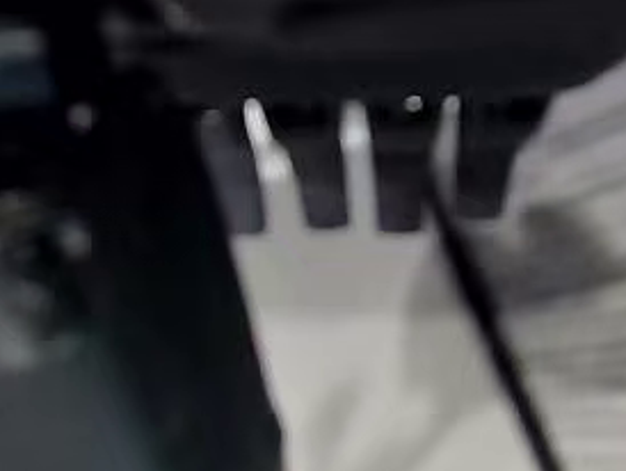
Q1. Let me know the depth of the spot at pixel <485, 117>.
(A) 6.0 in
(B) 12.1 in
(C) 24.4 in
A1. (A)

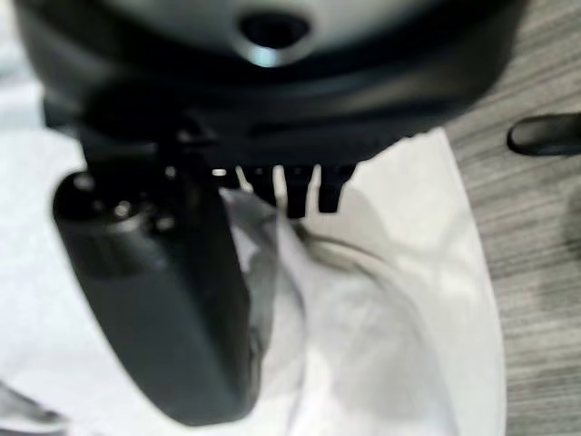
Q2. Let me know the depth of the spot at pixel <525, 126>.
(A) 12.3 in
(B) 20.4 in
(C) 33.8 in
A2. (B)

